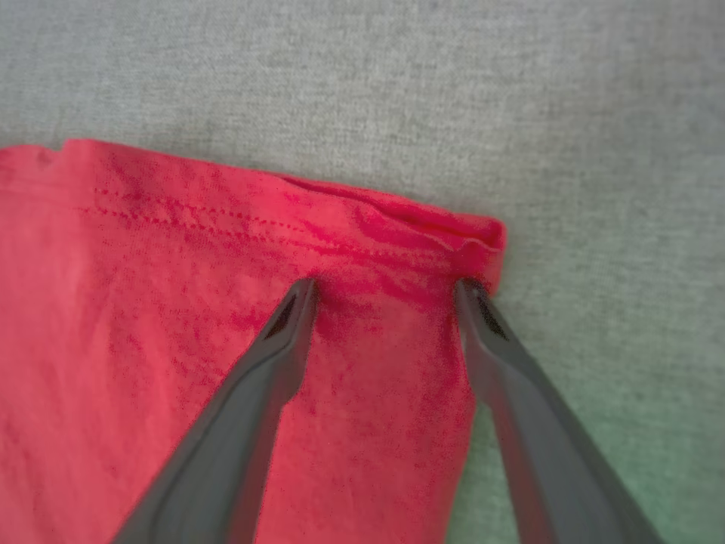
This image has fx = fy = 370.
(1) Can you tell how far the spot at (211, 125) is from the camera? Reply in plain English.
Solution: The depth is 13.6 cm.
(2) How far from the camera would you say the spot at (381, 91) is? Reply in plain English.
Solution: Around 11.4 cm.
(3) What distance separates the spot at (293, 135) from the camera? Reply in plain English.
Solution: About 12.6 cm.
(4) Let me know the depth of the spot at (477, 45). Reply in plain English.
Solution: The depth is 10.3 cm.
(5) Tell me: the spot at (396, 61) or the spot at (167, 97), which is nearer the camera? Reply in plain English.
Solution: The spot at (396, 61) is nearer.
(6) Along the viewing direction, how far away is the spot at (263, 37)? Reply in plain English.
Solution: Somewhere near 12.7 cm.
